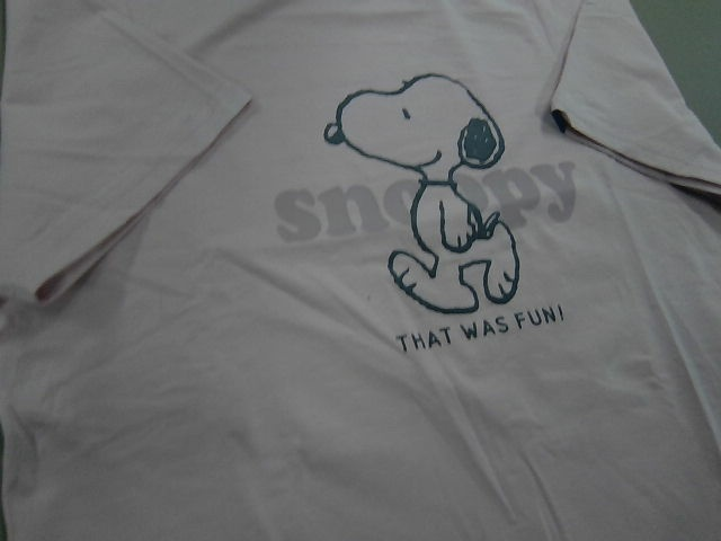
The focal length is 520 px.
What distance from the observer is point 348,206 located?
0.317m

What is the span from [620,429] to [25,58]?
41.0cm

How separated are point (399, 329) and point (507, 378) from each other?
0.229 feet

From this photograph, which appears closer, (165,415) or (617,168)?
(165,415)

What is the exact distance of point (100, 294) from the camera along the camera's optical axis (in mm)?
269

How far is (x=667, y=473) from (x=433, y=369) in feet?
0.508

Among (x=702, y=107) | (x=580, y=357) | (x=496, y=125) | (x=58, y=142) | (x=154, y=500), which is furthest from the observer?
(x=702, y=107)

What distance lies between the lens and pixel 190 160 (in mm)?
304

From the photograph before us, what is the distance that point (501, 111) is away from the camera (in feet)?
1.205

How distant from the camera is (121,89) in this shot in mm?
309

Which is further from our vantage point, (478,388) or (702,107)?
(702,107)

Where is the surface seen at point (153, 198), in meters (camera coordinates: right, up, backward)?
(-0.115, 0.042, -0.291)

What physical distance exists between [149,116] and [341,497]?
23.8 centimetres

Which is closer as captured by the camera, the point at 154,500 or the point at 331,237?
the point at 154,500

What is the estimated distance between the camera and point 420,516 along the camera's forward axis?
0.267 meters

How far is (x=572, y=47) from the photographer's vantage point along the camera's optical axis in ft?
1.327

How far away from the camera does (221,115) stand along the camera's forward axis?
12.50 inches

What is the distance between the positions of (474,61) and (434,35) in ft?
0.114

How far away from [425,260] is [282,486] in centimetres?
14.8

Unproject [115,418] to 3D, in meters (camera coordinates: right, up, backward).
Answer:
(-0.118, -0.070, -0.252)

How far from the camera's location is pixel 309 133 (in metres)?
0.327

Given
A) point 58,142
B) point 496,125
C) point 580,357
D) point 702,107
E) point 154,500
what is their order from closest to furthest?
point 154,500
point 58,142
point 580,357
point 496,125
point 702,107

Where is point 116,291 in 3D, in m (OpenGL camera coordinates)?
(-0.126, -0.009, -0.271)
